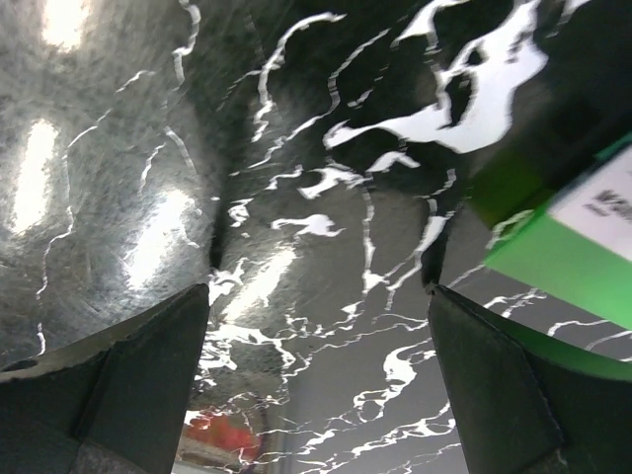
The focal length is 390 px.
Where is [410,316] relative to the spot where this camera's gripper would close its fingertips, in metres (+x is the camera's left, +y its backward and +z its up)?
(-0.040, -0.016, -0.013)

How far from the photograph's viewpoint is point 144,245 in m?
0.145

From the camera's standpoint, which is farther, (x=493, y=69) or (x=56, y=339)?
(x=56, y=339)

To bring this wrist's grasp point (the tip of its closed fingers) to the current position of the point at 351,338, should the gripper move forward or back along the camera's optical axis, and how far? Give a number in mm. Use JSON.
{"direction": "forward", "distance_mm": 30}

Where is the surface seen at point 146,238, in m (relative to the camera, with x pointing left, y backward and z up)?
(0.064, -0.143, 0.001)

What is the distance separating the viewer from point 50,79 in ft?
0.339

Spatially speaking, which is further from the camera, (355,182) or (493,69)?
(355,182)

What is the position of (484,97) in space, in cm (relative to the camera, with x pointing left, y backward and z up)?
(-4.2, -9.9, 3.7)

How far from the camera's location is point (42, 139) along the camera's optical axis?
11.6 centimetres

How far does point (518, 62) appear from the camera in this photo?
0.093 m

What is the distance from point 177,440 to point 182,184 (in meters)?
0.081

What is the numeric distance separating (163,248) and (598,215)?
0.140 m

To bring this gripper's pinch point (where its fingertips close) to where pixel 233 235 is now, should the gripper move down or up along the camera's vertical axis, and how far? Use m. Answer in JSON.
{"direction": "up", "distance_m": 0.021}

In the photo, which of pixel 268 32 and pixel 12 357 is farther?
pixel 12 357

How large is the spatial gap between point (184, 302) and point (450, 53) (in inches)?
4.10

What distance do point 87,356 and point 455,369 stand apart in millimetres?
99

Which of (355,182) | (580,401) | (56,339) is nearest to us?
(580,401)

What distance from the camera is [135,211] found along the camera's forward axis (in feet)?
0.440

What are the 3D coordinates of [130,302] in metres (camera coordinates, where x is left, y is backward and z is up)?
(0.084, -0.171, -0.027)

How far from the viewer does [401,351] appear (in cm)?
18.4

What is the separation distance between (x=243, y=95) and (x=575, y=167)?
0.096m

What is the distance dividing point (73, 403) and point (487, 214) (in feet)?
0.392

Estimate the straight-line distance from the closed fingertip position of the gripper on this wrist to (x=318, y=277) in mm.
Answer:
6

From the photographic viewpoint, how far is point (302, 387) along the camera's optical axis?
0.708 ft

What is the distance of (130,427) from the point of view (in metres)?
0.089

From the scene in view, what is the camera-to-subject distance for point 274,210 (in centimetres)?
13.0

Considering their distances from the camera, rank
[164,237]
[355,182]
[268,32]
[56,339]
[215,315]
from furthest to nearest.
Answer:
[56,339], [215,315], [164,237], [355,182], [268,32]
